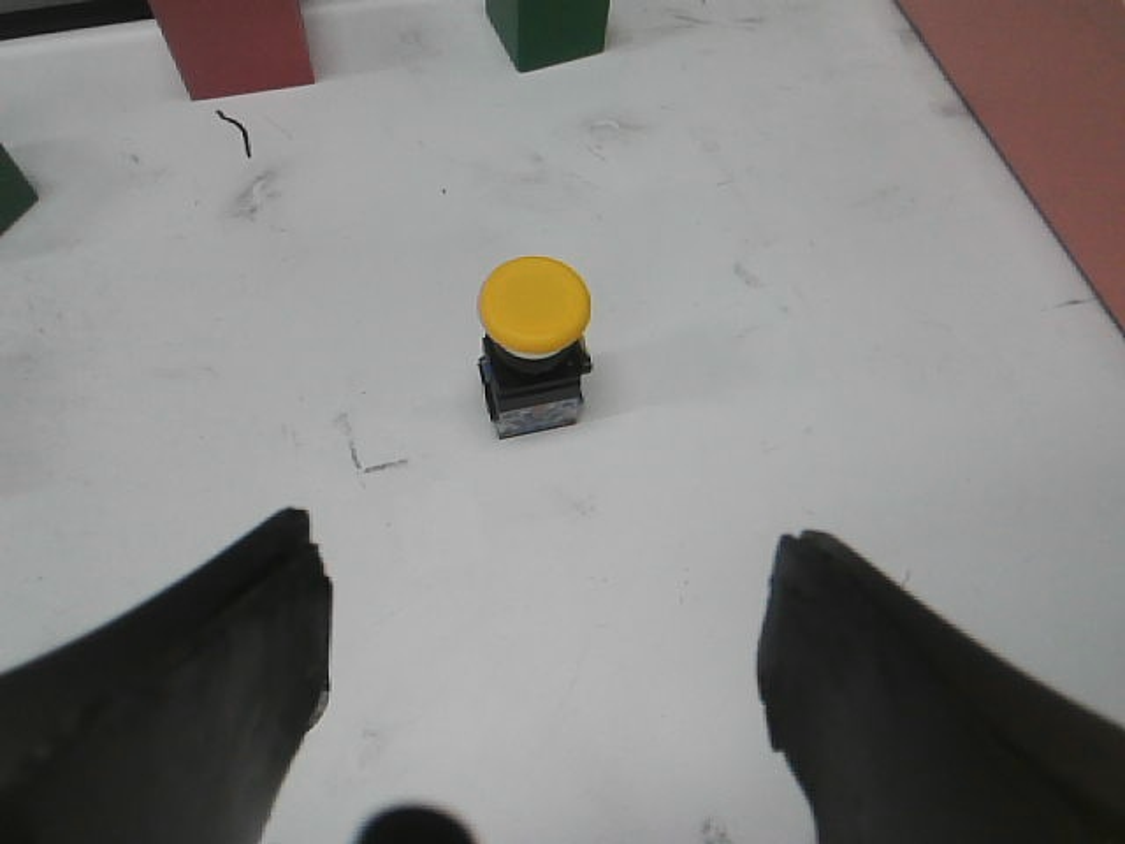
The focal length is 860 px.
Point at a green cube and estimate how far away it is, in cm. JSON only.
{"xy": [545, 34], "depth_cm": 42.8}
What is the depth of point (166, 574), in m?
0.312
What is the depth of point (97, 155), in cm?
40.3
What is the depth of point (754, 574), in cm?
32.3
